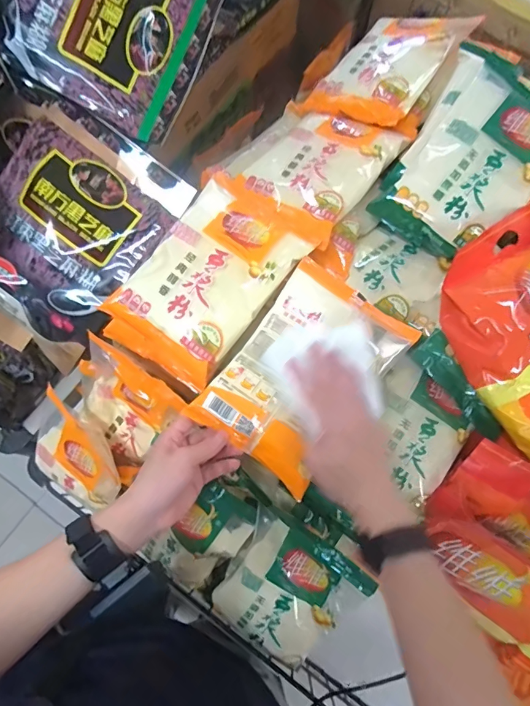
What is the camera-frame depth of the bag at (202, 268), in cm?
53.1
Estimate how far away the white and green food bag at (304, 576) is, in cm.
53.2
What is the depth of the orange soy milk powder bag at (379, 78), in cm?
61.3
